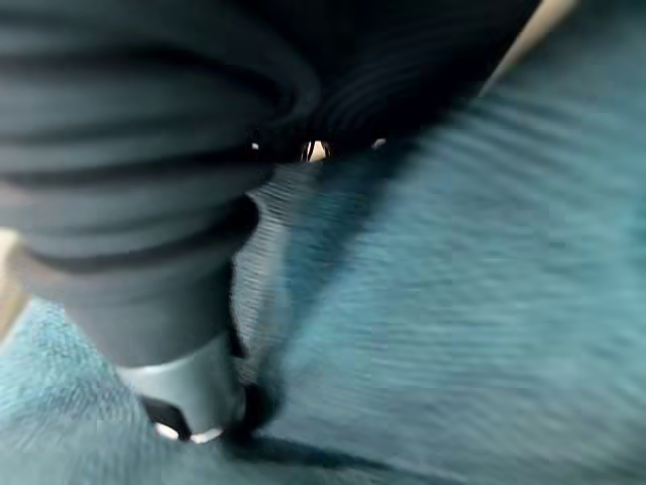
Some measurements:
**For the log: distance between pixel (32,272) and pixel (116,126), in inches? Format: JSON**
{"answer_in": 2.4}

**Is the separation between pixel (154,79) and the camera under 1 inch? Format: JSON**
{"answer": false}

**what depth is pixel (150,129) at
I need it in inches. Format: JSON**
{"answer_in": 2.9}

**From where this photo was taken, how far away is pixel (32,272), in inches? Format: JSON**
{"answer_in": 3.7}

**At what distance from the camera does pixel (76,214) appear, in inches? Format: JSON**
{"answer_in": 3.4}

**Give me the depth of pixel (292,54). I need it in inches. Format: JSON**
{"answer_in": 3.8}

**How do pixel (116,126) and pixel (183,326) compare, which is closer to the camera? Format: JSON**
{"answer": "pixel (116,126)"}

